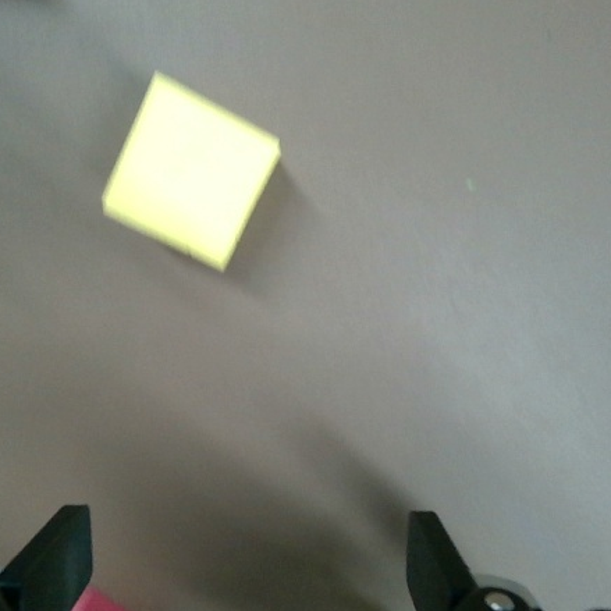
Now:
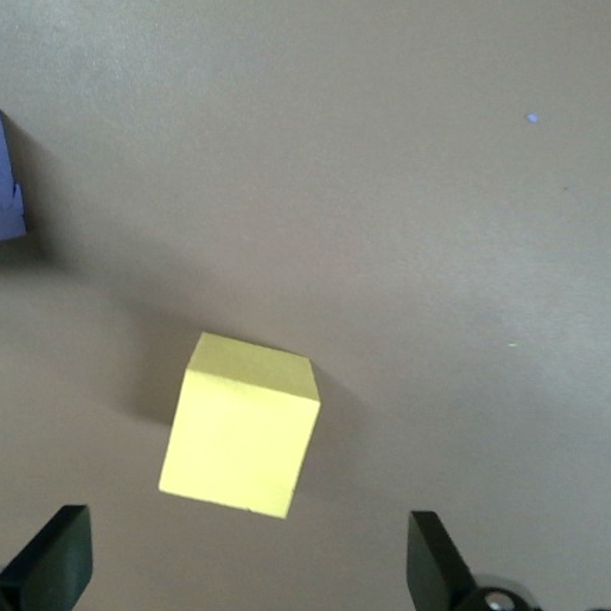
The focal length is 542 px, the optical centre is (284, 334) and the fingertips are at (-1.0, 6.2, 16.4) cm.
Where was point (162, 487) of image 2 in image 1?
[106, 206]
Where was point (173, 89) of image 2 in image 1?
out of view
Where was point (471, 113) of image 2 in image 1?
out of view
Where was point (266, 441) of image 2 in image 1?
[219, 176]
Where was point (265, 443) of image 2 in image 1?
[217, 177]
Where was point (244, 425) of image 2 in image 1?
[201, 152]
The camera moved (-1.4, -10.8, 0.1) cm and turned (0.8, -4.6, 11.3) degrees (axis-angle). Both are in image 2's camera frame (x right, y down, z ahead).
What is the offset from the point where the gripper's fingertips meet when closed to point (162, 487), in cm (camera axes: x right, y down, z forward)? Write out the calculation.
Same point in image 1: (106, 206)
Lens distortion: small
Corrected for the turn = (106, 206) rotated by (-0.8, 4.6, -11.3) degrees = (133, 249)
Shift in y = 249 - 487 = -238 px
Pixels from centre = 249 - 334 = -85 px
Depth = (focal length * move down - pixels from centre * move ahead) / shift = (542 * (-10.8) - (-85) * 0.1) / (-238) = (-5853.6 - (-8.5)) / (-238) = -5845.1 / (-238) = 24.6 cm
Right of the camera = (x - centre x) * depth / focal length = (162 - 284) * 24.6 / 542 = -5.5 cm
Down from the camera = (y - centre y) * depth / focal length = (487 - 334) * 24.6 / 542 = 6.9 cm
Offset = (right, down, depth) - fingertips = (-5.5, 6.9, 24.6) - (-1.0, 6.2, 16.4) = (-4.5, 0.7, 8.2) cm
Would the fingertips close on that exact spot? no
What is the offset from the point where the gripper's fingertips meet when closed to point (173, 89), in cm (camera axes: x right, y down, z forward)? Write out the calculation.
Same point in image 1: out of view, so can't triangulate
Estimated depth: about 26.0 cm
Right of the camera: about -5.4 cm
Down from the camera: about -11.9 cm
Offset = (right, down, depth) - fingertips = (-5.4, -11.9, 26.0) - (-1.0, 6.2, 16.4) = (-4.4, -18.1, 9.6) cm
Would the fingertips close on that exact spot? no
